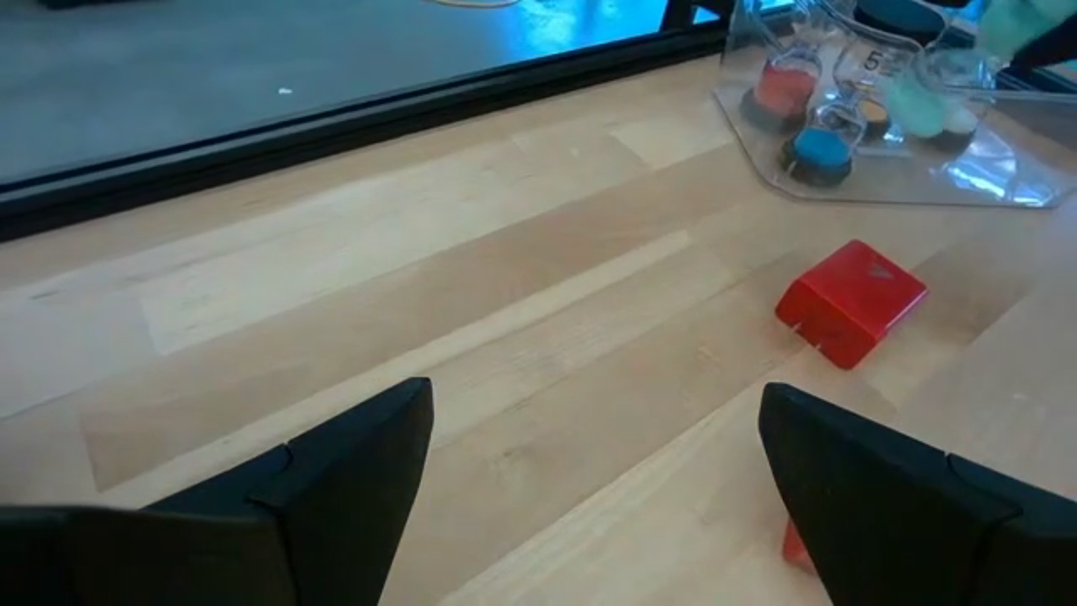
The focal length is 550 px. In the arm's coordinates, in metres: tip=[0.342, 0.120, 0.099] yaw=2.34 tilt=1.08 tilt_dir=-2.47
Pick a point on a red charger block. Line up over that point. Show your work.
Red charger block: pixel (850, 297)
Where the gripper would land: (521, 566)
Error right in the image ≈ 0.149 m
Error up in the image ≈ 0.116 m
Image right, in the arm's axes = (cos(yaw), sin(yaw)) = (cos(2.34), sin(2.34)) = (-0.696, 0.718)
Image up, in the arm's axes = (-sin(yaw), cos(yaw)) = (-0.718, -0.696)
Move = error right × image right + error up × image up = 0.149 × (-0.696, 0.718) + 0.116 × (-0.718, -0.696) = (-0.187, 0.026) m
Target = tip + move = (0.342, 0.120) + (-0.187, 0.026) = (0.155, 0.146) m
Distance to move = √((-0.187)² + 0.026²) = 0.189 m
Lined up to begin with (within 0.02 m)? 0.189 ≥ 0.02, so no
